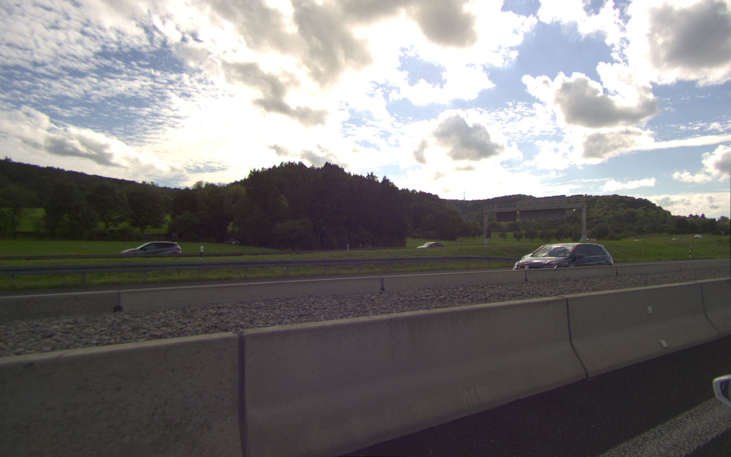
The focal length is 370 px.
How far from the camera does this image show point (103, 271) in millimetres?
17208

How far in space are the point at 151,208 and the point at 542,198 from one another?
78.7 m

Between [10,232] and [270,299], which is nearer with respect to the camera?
[270,299]

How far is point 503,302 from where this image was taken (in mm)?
4831

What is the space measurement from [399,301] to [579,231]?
66932mm

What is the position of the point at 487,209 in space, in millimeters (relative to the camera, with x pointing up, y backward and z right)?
(4244, -76867, 24495)

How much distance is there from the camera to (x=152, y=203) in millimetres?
79913

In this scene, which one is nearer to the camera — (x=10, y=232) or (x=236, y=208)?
(x=10, y=232)

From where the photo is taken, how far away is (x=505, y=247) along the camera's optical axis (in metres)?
34.8

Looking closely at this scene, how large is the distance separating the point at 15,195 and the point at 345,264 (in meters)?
63.2

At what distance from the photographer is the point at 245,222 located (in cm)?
7893

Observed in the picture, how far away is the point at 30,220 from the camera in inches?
2790

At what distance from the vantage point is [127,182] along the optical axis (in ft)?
261

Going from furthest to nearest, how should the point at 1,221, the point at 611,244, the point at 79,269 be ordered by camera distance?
the point at 1,221 → the point at 611,244 → the point at 79,269

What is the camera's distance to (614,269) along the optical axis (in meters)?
9.53

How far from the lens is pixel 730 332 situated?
5.88 m

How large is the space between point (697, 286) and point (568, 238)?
48271 mm

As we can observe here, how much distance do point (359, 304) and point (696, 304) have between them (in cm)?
547

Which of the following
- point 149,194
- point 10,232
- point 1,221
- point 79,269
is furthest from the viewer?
point 149,194

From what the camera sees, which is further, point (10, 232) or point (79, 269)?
point (10, 232)

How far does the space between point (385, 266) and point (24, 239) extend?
56.8 meters

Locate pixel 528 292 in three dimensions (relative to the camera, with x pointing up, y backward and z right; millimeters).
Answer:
(-885, -5621, 2404)

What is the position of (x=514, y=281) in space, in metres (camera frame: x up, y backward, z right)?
(-0.91, -7.07, 2.76)
